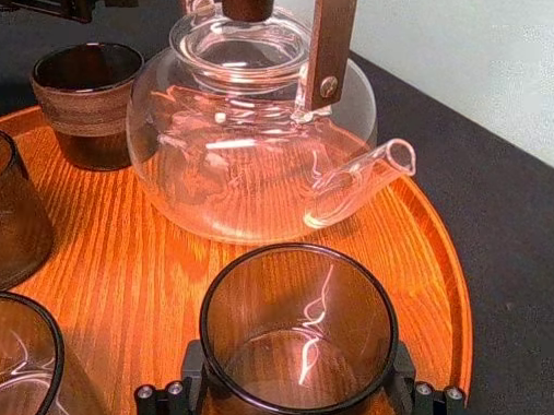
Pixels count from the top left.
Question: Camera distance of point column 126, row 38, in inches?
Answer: 18 in

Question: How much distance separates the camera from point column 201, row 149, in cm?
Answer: 20 cm

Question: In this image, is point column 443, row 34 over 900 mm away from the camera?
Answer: no

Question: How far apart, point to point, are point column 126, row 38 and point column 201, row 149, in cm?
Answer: 32 cm

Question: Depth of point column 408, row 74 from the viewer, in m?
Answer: 0.41 m

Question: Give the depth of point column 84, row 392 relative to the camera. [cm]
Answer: 14 cm

